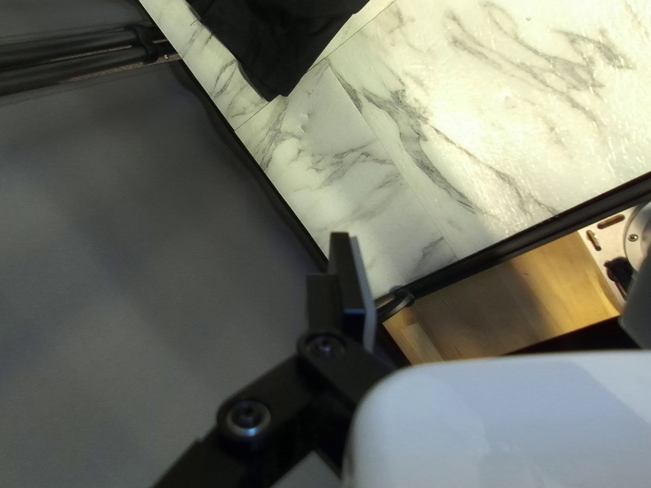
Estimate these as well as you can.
**Is point (121,271) nearer to the point the photo was taken from than point (609,328)?**
yes

**How far is it from point (158,225) over to the metal plate seen at (614,244) (inches)?**
20.5

**Point (158,225) is it farther from camera than the metal plate seen at (614,244)?**
no

